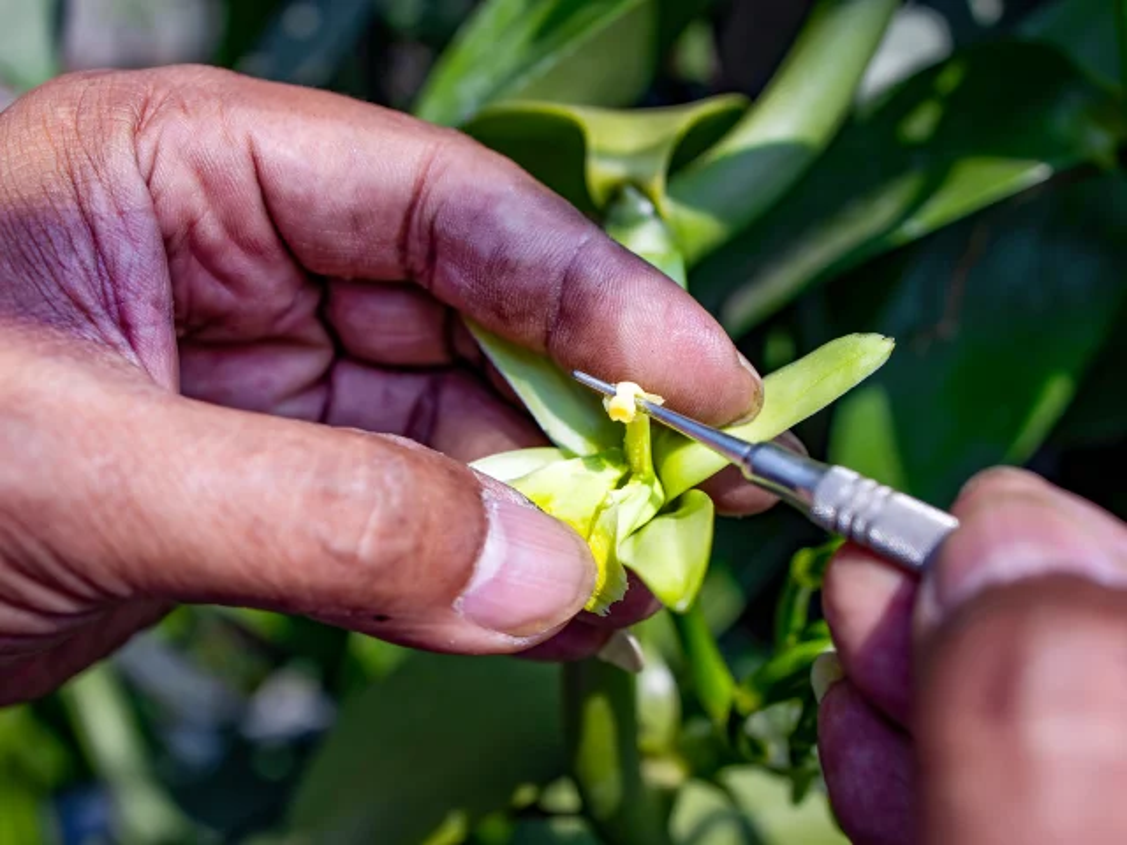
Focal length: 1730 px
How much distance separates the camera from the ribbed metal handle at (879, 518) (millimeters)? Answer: Maybe 217mm.
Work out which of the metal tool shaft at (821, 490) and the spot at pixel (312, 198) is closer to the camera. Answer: The closer one is the metal tool shaft at (821, 490).
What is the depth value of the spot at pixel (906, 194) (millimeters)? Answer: Somewhere near 333mm.
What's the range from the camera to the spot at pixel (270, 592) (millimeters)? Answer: Approximately 219mm.
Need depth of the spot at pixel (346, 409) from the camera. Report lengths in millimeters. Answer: Estimated at 328mm.
